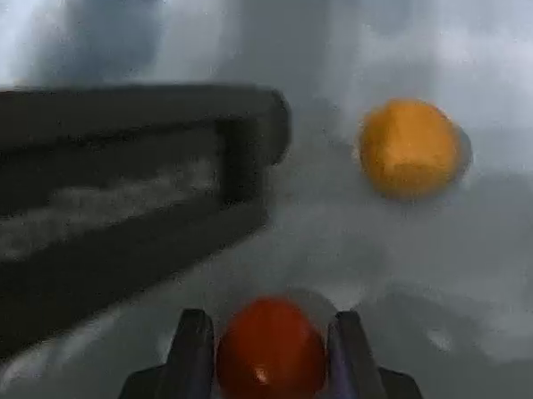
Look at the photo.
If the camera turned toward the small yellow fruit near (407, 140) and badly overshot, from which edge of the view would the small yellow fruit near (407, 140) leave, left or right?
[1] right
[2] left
2
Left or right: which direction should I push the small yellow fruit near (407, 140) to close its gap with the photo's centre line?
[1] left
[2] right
1
